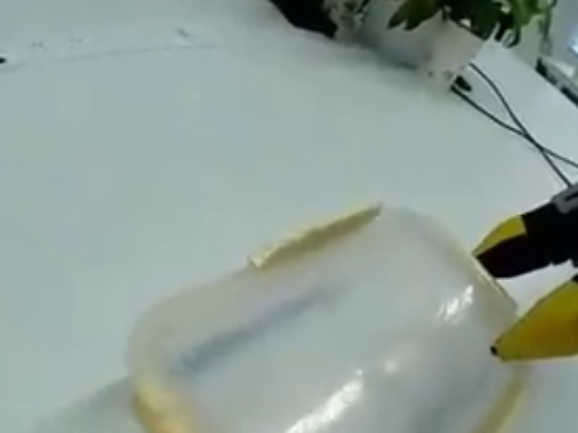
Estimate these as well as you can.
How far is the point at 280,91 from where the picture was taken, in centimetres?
It's roughly 44.0 centimetres from the lens.
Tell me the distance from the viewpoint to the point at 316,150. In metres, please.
It's 0.380 metres away.
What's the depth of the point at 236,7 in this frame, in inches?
23.8 inches or so.
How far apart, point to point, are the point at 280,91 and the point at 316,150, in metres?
roughly 0.097 metres
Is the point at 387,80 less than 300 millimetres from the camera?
no
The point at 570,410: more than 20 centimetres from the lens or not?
yes
